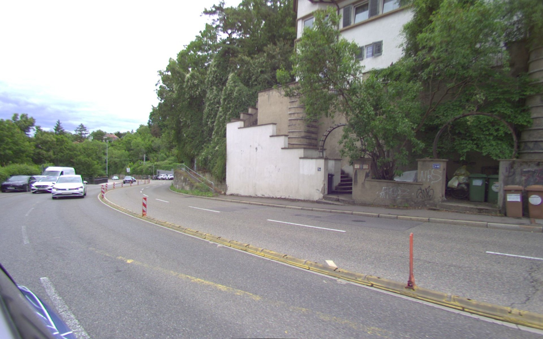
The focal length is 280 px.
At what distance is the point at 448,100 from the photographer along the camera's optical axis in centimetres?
1274

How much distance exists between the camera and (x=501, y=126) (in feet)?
36.4

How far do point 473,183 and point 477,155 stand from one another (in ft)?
5.66

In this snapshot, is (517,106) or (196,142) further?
(196,142)

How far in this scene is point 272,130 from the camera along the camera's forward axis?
16.7 m

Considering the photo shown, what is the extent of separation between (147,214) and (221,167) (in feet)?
35.8

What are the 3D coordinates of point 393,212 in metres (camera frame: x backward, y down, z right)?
(-9.96, 1.51, 4.47)

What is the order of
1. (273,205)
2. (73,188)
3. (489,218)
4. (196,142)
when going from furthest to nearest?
(196,142)
(73,188)
(273,205)
(489,218)

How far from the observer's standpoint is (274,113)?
19310mm

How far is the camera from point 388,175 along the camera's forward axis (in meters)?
14.0

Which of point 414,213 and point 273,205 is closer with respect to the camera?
point 414,213

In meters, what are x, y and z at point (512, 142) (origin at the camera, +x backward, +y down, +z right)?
(-10.50, -0.96, 9.12)

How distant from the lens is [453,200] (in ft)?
34.5

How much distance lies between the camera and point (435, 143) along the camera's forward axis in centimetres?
1139

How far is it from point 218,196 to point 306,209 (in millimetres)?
8784

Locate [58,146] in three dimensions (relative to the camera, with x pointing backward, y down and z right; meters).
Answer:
(-61.28, -4.68, -45.22)

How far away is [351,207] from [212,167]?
14655mm

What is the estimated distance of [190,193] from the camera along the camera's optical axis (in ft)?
77.8

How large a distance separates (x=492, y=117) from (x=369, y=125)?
4291 millimetres

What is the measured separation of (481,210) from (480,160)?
380 cm

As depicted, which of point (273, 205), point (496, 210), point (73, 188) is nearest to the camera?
point (496, 210)

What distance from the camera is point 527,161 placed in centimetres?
854
